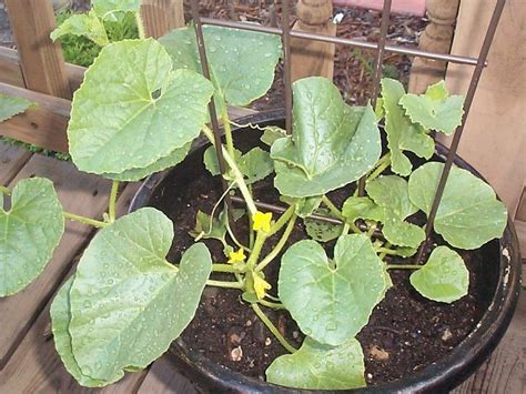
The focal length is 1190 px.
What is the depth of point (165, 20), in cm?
185.2
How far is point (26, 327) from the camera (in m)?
1.80
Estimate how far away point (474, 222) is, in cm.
142.8
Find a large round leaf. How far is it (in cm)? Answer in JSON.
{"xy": [133, 294], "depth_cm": 131.2}
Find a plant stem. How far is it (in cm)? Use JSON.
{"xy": [234, 172], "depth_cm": 135.2}
